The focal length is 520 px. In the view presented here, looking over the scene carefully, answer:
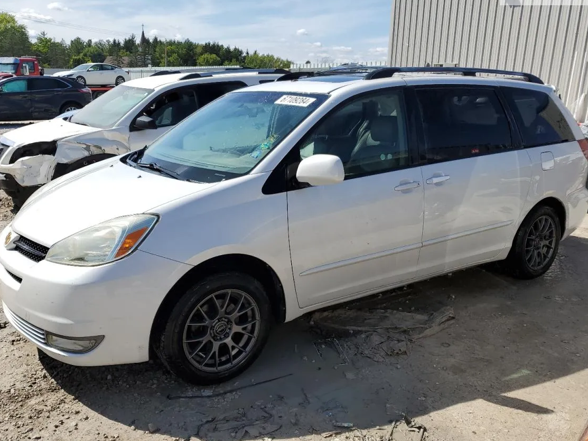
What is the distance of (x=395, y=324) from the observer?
3878 millimetres

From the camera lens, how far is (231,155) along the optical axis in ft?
11.4

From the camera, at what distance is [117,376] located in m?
3.21

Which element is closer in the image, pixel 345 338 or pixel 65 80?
pixel 345 338

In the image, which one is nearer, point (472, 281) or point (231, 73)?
point (472, 281)

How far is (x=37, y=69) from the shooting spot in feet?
83.0

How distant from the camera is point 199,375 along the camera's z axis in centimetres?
304

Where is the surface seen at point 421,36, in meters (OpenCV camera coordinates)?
(3.28, -4.72, 13.55)

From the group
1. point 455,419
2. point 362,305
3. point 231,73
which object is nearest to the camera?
point 455,419

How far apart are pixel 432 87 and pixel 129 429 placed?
3.14 metres

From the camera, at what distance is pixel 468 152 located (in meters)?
4.09

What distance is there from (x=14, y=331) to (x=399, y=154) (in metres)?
3.04

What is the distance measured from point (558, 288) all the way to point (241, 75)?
4.75 metres

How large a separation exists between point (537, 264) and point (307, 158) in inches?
111

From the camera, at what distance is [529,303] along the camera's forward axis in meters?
4.48

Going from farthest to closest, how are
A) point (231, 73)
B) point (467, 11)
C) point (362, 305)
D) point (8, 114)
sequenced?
1. point (8, 114)
2. point (467, 11)
3. point (231, 73)
4. point (362, 305)

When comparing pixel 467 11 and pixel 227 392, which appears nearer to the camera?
pixel 227 392

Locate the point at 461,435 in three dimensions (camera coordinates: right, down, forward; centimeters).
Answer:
(89, 115, 278)

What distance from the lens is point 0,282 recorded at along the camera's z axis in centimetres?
310

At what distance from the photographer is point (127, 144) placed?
656 centimetres

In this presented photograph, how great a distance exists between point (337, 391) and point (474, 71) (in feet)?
9.87

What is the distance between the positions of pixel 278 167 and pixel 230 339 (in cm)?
109

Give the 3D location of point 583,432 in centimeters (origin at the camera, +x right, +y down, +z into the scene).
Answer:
(99, 72, 179)
